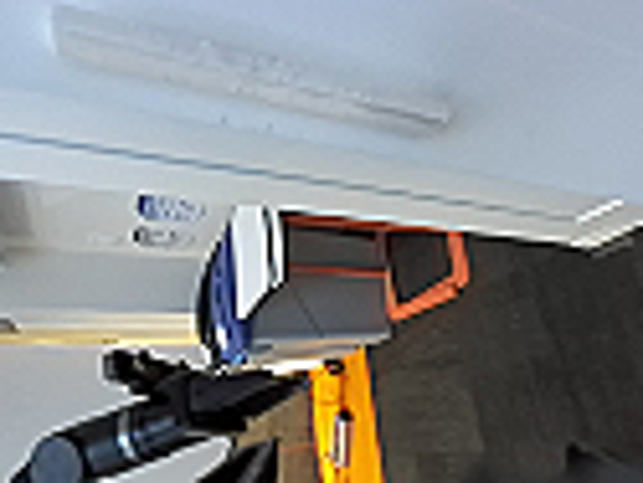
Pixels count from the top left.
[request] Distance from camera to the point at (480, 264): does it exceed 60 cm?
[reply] yes
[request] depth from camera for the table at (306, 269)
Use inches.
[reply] 75.4 in
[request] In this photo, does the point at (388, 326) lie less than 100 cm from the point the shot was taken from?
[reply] no
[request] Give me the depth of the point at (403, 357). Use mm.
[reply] 1852 mm
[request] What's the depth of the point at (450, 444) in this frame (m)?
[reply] 1.524 m
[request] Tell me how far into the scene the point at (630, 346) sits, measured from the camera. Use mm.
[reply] 988 mm
